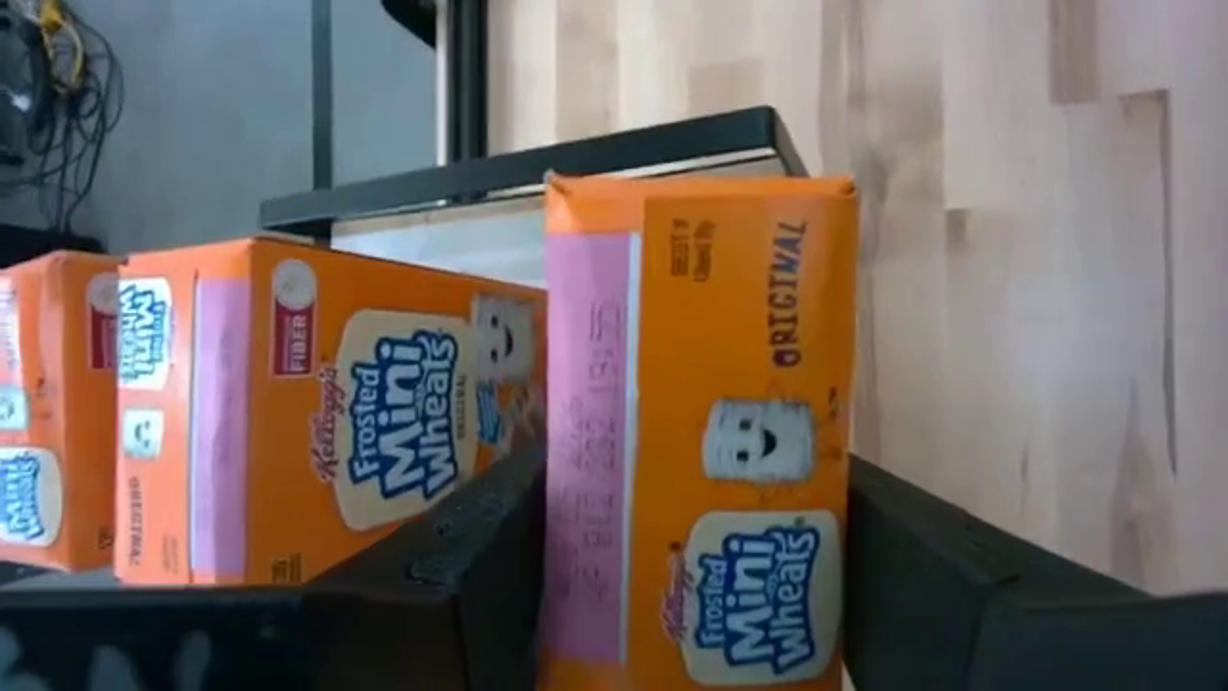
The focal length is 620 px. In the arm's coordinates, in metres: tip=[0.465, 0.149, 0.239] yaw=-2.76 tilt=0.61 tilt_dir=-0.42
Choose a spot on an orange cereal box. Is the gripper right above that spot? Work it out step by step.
Orange cereal box: pixel (701, 267)
Where the gripper would land: (676, 459)
Error right in the image ≈ 0.016 m
Error up in the image ≈ 0.027 m
Image right, in the arm's axes = (cos(yaw), sin(yaw)) = (cos(-2.76), sin(-2.76)) = (-0.928, -0.372)
Image up, in the arm's axes = (-sin(yaw), cos(yaw)) = (0.372, -0.928)
Move = error right · image right + error up · image up = 0.016 · (-0.928, -0.372) + 0.027 · (0.372, -0.928) = (-0.005, -0.031) m
New position = tip + move = (0.465, 0.149) + (-0.005, -0.031) = (0.460, 0.118) m
Length of the move = √((-0.005)² + (-0.031)²) = 0.031 m
Lined up (within 0.02 m)? 0.031 ≥ 0.02, so no
